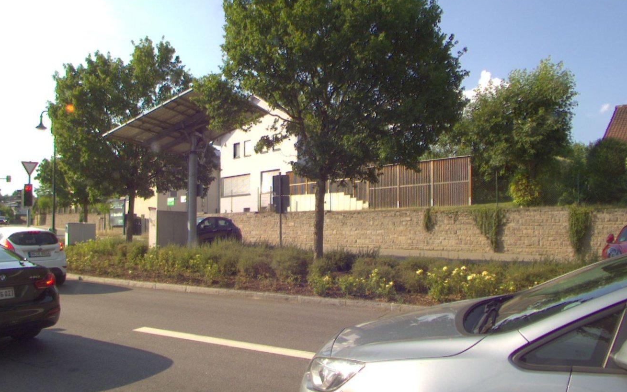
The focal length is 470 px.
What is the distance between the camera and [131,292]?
1016 centimetres

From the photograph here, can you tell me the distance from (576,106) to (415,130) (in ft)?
52.5

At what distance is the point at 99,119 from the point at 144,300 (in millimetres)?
10615

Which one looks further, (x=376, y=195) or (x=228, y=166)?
(x=228, y=166)

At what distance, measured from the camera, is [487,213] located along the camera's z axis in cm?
2233

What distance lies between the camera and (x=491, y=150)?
22.8 meters

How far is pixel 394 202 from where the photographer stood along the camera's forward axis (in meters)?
28.2

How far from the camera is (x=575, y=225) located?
1981 cm

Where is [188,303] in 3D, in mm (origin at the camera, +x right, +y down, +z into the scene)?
(-2416, 1991, 8767)

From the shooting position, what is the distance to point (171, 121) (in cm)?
1438

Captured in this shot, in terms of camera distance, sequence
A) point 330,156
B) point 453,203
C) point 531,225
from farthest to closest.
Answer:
1. point 453,203
2. point 531,225
3. point 330,156

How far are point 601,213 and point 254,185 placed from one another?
26.7 m

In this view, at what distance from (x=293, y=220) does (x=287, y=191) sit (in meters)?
16.3

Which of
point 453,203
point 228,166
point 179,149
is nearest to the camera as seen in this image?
point 179,149

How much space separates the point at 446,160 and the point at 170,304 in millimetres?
20481

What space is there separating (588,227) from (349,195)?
1405cm

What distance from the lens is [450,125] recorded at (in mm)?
11168

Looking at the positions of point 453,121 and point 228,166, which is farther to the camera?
point 228,166

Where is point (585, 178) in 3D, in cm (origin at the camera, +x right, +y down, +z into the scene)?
(1133, -66, 2133)

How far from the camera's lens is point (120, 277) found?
11.8 m

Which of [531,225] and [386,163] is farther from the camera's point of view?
[531,225]

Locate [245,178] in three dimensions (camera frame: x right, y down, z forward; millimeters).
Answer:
(-6068, -1537, 41710)

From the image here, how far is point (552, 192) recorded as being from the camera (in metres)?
22.9
